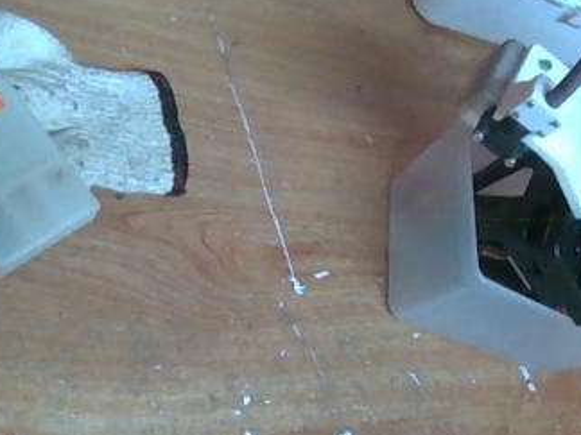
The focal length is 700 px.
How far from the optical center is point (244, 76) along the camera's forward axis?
40.4cm

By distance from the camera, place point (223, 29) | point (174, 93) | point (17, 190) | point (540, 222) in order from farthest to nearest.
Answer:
1. point (223, 29)
2. point (174, 93)
3. point (540, 222)
4. point (17, 190)

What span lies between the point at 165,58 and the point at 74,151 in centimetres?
9.6

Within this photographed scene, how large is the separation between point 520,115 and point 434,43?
0.243 m

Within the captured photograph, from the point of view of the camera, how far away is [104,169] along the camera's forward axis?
1.027 feet

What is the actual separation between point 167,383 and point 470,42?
1.300ft

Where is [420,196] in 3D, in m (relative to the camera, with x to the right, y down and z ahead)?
(0.073, -0.012, 0.398)

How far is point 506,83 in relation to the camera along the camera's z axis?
32.0 cm

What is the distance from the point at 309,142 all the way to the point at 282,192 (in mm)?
45

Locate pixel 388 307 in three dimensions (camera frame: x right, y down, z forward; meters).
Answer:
(0.054, 0.050, 0.391)

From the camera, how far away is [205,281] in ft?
1.080

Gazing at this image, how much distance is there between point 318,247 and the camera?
0.380m

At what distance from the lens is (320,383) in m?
0.342

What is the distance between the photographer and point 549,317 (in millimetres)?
358

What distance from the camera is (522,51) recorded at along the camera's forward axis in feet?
1.079

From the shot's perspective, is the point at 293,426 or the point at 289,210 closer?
the point at 293,426

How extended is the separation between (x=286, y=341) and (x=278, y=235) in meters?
0.058

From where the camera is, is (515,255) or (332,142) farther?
(332,142)

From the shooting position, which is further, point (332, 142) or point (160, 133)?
point (332, 142)

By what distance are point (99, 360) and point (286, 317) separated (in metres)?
0.100

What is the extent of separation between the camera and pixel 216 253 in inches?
13.39

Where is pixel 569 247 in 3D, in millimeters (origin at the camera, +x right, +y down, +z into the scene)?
(131, 15, 332)

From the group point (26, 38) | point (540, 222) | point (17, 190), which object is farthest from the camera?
point (540, 222)
